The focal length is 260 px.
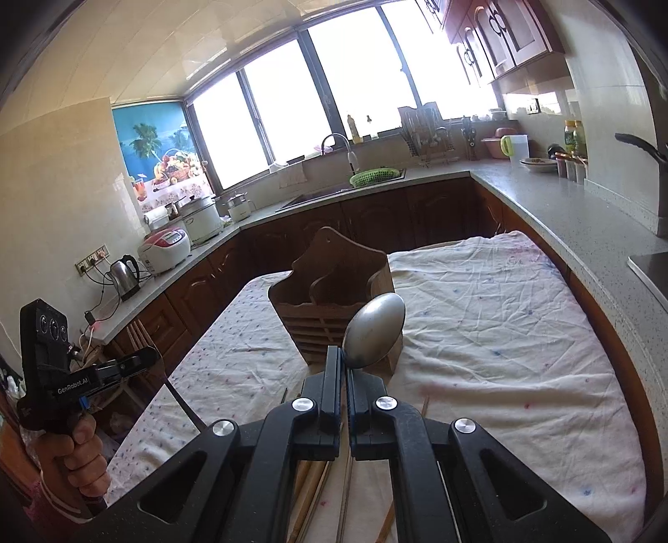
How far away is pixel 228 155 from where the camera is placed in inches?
81.19

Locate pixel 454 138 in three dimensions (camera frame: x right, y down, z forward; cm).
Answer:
(70.9, -91.9, 128.2)

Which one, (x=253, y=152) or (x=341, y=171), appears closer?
(x=341, y=171)

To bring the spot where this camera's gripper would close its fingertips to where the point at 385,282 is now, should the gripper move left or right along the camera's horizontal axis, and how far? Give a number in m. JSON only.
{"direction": "right", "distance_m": 0.053}

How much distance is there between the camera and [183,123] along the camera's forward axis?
178.8 centimetres

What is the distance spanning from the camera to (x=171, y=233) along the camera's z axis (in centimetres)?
118.6

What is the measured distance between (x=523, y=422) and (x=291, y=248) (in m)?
1.511

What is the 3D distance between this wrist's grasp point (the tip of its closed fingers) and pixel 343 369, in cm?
2.0

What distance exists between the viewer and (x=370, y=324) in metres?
0.110

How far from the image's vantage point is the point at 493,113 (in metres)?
1.227

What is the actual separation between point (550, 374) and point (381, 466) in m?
0.223

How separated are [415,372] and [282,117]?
222.2 centimetres

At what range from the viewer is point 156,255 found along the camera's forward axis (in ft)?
3.682

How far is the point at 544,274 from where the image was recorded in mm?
360

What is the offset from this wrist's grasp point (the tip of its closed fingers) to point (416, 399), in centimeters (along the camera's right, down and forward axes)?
(9.0, 9.6, 14.3)

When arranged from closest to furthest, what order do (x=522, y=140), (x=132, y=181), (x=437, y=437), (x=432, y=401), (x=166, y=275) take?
(x=437, y=437) → (x=432, y=401) → (x=522, y=140) → (x=166, y=275) → (x=132, y=181)

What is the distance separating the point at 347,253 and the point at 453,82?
6.335ft

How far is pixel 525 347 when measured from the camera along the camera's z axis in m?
0.265

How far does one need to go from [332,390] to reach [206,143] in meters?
2.763

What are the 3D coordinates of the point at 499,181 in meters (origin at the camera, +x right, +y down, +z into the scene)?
(0.589, -0.387, 0.755)

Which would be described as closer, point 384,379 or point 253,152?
point 384,379

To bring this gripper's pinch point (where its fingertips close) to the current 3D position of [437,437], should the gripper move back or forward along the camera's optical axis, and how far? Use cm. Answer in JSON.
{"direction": "back", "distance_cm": 6.3}

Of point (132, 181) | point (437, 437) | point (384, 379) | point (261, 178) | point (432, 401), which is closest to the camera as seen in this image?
point (437, 437)

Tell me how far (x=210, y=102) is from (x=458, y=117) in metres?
2.217

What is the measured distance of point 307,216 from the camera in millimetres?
1426

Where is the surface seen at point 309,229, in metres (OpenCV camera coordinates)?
(-0.170, -0.335, 1.467)
